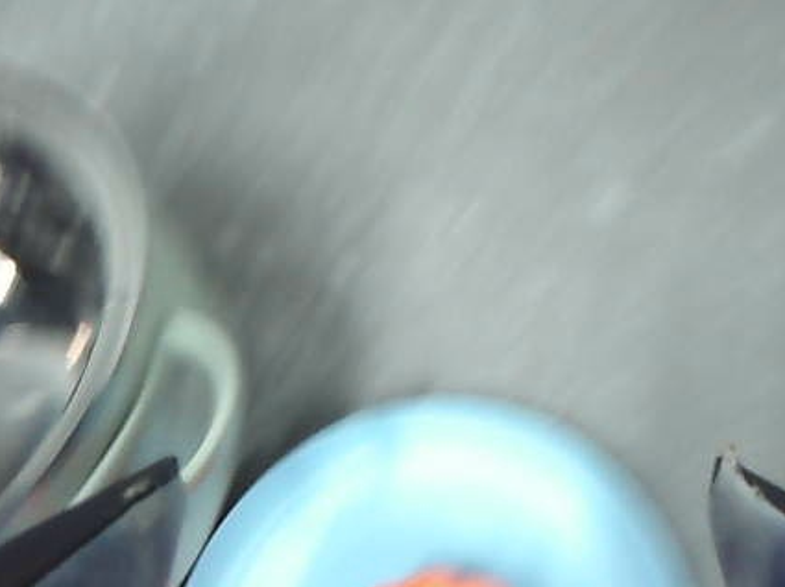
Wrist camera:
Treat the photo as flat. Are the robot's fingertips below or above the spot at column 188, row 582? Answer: In the photo, the robot's fingertips are above the spot at column 188, row 582.
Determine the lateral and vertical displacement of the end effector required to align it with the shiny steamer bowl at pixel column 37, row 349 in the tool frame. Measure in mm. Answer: You'd move 201mm to the left and 90mm down.
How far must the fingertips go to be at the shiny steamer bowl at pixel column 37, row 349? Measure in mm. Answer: Distance is 343mm.
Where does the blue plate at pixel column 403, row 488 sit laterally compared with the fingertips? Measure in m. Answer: It's 0.019m to the left.
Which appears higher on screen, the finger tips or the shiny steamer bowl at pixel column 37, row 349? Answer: The shiny steamer bowl at pixel column 37, row 349 is higher in the image.
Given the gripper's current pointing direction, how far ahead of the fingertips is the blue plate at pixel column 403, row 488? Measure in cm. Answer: 19.9cm in the pointing direction.
